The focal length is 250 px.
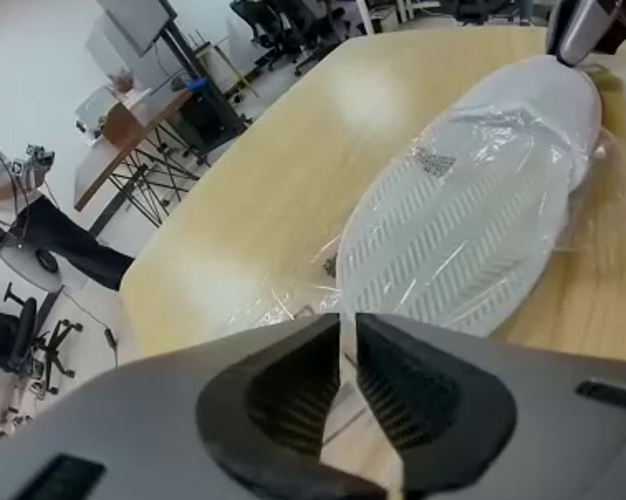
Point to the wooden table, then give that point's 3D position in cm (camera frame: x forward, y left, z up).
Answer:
(312, 136), at (26.2, 0.3, 12.7)

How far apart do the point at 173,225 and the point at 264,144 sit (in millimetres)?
152

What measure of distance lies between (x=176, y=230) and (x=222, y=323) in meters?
0.15

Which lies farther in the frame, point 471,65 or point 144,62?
point 144,62

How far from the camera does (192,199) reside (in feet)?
1.00

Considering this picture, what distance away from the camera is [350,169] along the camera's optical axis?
0.21m

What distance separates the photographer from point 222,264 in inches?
8.86

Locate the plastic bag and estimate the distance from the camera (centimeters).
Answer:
(264, 305), 18.4 centimeters

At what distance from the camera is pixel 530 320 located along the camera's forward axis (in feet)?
0.34

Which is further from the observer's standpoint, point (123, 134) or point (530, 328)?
point (123, 134)

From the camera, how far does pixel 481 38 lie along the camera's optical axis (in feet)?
0.76

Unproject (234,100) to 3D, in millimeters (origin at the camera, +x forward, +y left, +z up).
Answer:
(2529, 963, 1690)

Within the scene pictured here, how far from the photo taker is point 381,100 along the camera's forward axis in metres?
0.24

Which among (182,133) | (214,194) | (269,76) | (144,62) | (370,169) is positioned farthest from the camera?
(269,76)

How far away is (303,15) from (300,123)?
2.20m

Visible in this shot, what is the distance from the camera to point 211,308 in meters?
0.21

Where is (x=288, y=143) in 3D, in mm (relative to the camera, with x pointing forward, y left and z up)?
(275, 30, 124)

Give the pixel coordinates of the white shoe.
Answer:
(476, 202)

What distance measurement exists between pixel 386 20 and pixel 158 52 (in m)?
2.28

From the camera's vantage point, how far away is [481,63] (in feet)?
0.68
